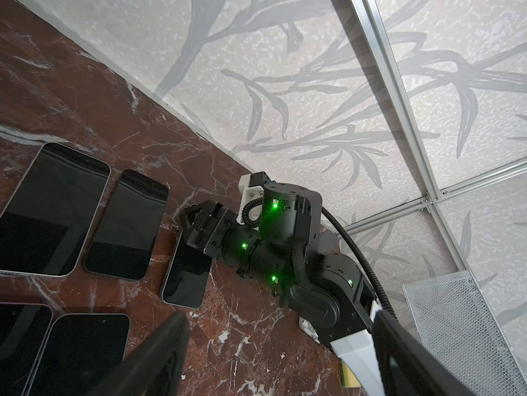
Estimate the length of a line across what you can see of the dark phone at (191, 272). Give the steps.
Real span ≈ 6.7 cm
Edges: (168, 266), (208, 278)
Span in pixels = √((208 - 168)² + (278 - 266)²) = 42 px
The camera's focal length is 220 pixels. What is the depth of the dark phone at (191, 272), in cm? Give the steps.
Depth = focal length × real span / span in pixels = 220 × 6.7 / 42 = 35.1 cm
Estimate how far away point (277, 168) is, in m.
0.668
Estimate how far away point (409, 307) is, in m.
0.662
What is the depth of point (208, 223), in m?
0.312
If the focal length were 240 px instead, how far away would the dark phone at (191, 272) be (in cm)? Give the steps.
Depth = focal length × real span / span in pixels = 240 × 6.7 / 42 = 38.3 cm
